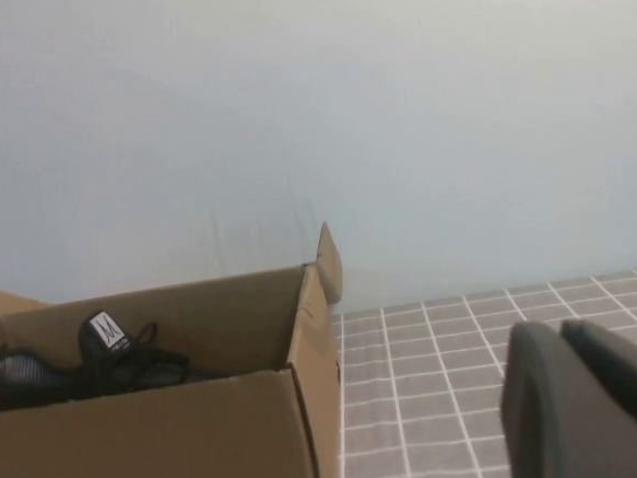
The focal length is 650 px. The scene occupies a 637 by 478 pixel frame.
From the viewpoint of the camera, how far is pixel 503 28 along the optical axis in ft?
2.264

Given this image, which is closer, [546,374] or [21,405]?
[546,374]

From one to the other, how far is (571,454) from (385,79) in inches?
26.19

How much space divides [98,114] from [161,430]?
44.5 cm

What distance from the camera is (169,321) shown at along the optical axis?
1.973 feet

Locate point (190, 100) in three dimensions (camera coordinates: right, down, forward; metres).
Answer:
(-0.140, -0.152, 0.720)

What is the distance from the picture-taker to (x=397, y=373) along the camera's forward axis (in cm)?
62.9

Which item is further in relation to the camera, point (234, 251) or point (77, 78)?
point (234, 251)

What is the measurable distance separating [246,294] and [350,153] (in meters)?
0.229

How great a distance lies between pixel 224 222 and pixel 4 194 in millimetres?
259

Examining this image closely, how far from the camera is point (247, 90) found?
0.715 meters

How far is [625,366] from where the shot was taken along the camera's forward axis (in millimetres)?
97

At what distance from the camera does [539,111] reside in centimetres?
71.8

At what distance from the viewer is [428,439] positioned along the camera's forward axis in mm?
516

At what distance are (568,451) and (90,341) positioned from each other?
0.509 m

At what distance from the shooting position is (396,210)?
2.491ft

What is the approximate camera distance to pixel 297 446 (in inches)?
15.68

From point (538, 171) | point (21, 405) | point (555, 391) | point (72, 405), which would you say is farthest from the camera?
point (538, 171)

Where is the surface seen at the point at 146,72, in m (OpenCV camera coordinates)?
(-0.186, -0.180, 0.712)

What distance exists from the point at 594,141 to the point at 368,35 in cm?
27.1

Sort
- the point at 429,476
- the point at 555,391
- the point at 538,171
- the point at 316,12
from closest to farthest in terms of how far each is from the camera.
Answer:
1. the point at 555,391
2. the point at 429,476
3. the point at 316,12
4. the point at 538,171

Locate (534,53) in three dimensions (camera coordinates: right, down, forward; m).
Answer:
(0.225, -0.193, 0.699)

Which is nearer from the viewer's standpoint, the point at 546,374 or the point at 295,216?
the point at 546,374
